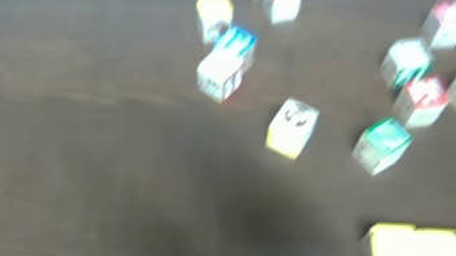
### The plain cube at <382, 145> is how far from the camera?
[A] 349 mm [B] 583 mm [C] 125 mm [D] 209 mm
[A]

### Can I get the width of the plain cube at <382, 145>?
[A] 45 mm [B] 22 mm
[A]

